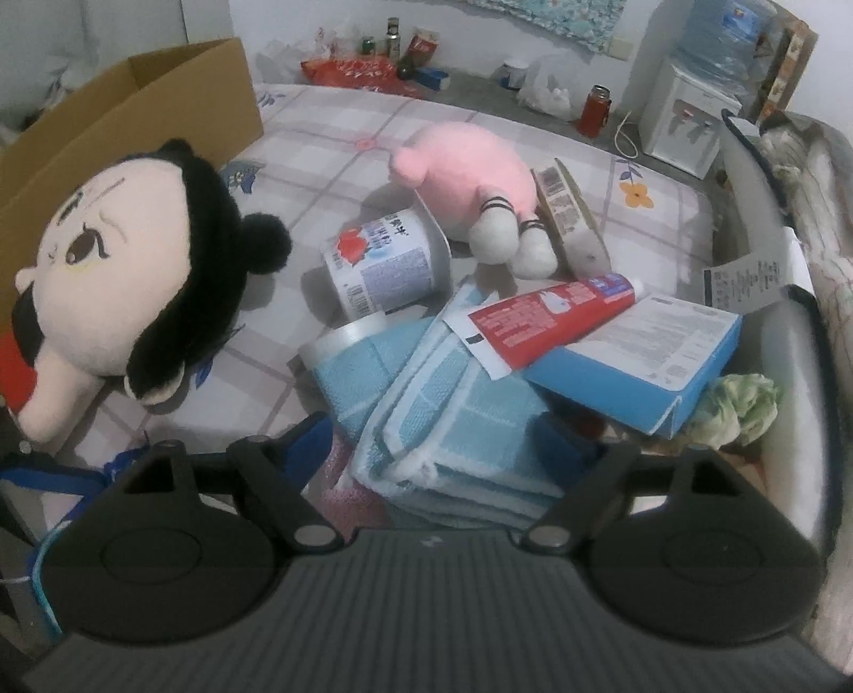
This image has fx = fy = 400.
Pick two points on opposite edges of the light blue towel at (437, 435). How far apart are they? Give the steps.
Physical size ≈ 7.9 cm
Edges: (350, 467), (541, 399)
Apparent size = √((541 - 350)² + (467 - 399)²) = 203 px
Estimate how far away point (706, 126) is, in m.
0.98
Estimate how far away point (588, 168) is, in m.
0.33
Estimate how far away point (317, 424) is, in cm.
11.8
